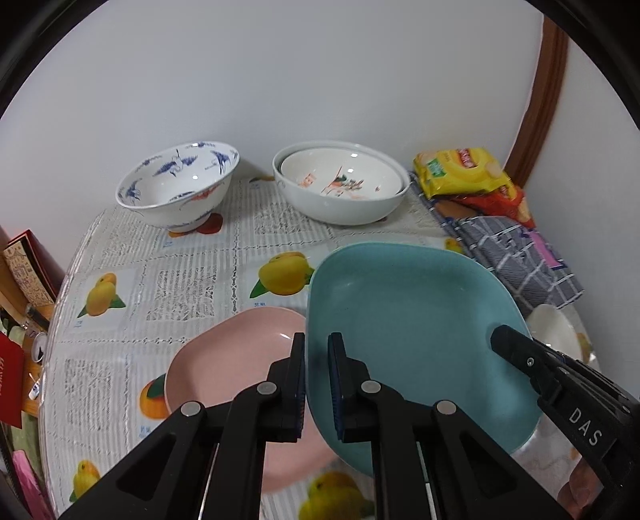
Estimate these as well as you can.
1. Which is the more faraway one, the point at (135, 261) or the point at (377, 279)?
the point at (135, 261)
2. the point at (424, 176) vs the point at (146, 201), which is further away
the point at (424, 176)
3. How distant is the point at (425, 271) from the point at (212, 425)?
~0.163 metres
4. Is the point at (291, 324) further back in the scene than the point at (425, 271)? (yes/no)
yes
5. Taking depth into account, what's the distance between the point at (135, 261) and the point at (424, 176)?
~0.480 metres
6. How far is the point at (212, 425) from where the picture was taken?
~0.064 metres
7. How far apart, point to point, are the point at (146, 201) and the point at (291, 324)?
~0.293 metres
